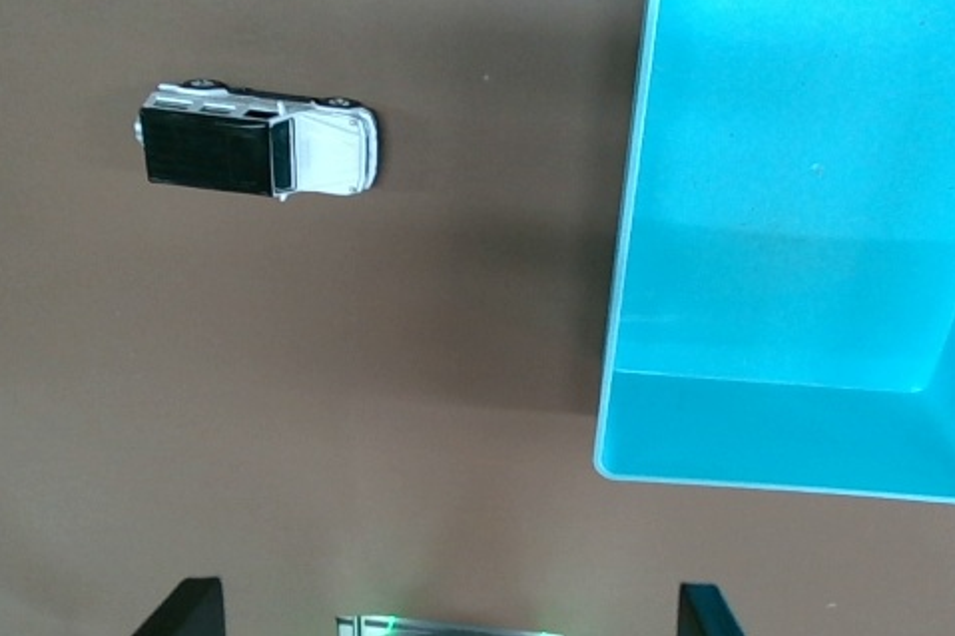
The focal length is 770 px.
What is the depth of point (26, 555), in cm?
65.8
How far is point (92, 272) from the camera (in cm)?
51.7
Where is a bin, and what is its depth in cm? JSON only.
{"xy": [842, 142], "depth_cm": 44.3}
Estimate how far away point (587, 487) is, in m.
0.582
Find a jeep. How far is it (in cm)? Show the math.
Location: (258, 146)
Endpoints: (134, 126), (381, 158)
Size in the image = sqrt((381 - 134)^2 + (158 - 126)^2) = 249 px
Physical size ≈ 13.3 cm
Distance from the camera = focal length * physical size / size in the image = 770 * 13.3 / 249 = 41.1 cm
